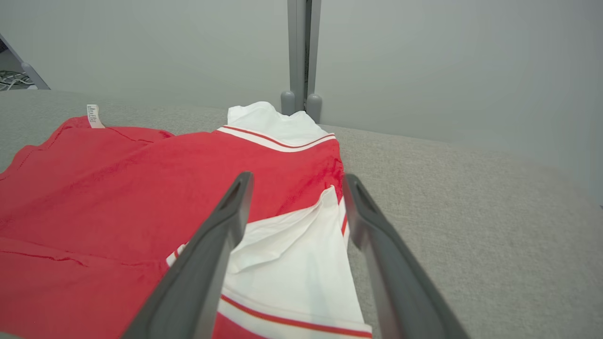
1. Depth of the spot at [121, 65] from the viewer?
From where the picture was taken, the spot at [121, 65] is about 63.9 centimeters away.
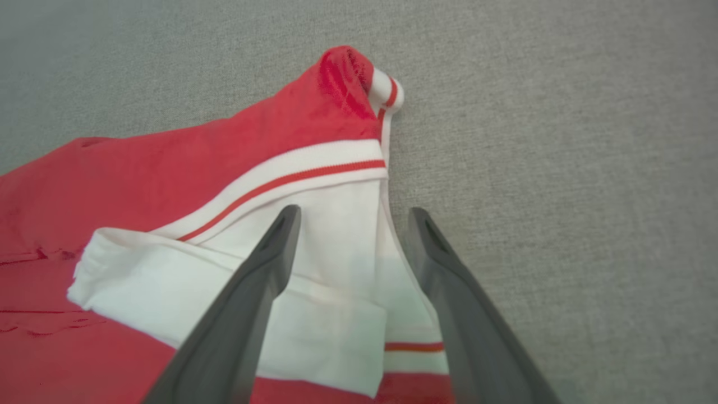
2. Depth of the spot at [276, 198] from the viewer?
From where the picture was taken, the spot at [276, 198] is about 11.8 centimeters away.
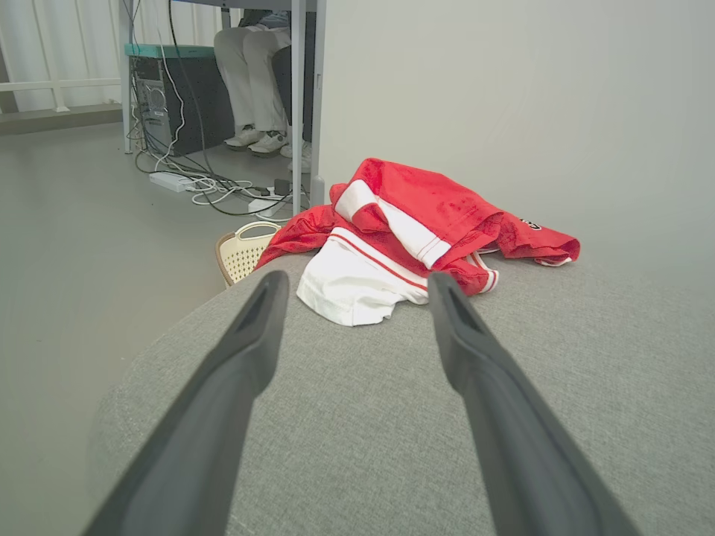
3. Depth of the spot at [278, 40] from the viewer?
From where the picture was taken, the spot at [278, 40] is about 167.5 centimeters away.
